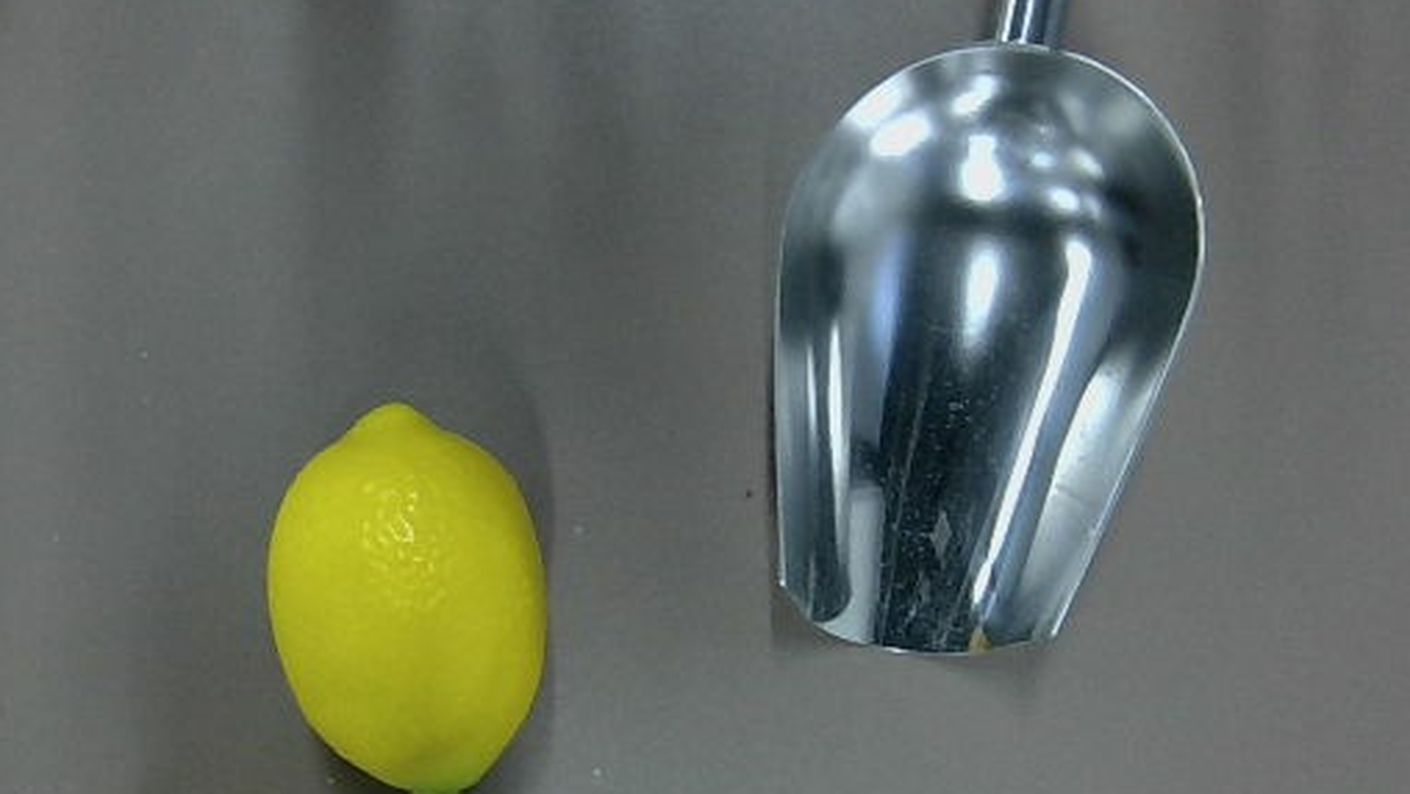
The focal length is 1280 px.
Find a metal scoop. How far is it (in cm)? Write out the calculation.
Location: (995, 220)
Edges: (786, 217), (1197, 262)
Span in pixels = √((1197 − 786)² + (262 − 217)²) = 413 px
Real span ≈ 9.6 cm
Distance = focal length × real span / span in pixels = 1280 × 9.6 / 413 = 29.8 cm
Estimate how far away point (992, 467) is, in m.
0.32
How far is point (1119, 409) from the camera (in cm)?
31.0
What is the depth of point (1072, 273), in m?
0.31
